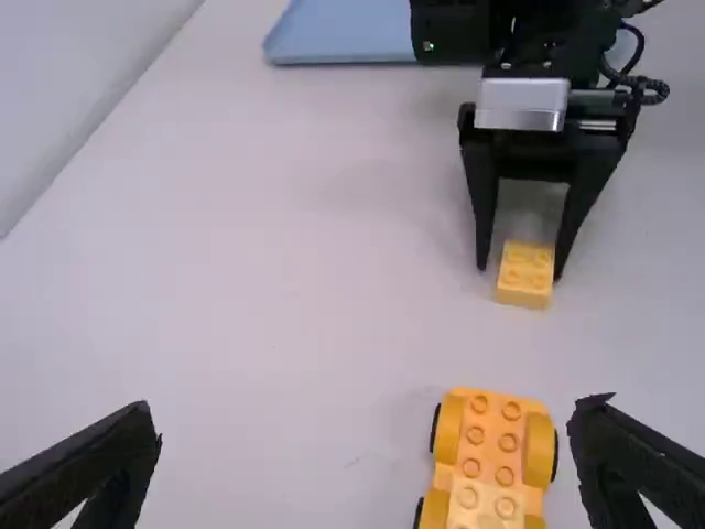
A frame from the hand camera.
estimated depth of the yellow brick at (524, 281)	26.4 centimetres
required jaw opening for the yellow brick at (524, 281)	3.1 centimetres
